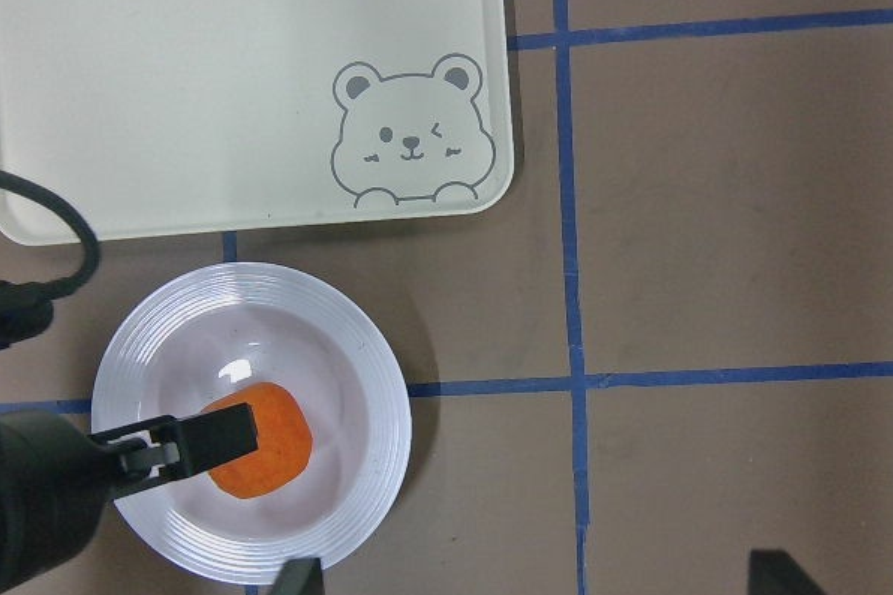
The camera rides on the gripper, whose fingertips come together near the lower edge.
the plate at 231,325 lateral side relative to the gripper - left
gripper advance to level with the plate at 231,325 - 33.2 centimetres
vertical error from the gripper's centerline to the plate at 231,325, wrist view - up 1.5 centimetres
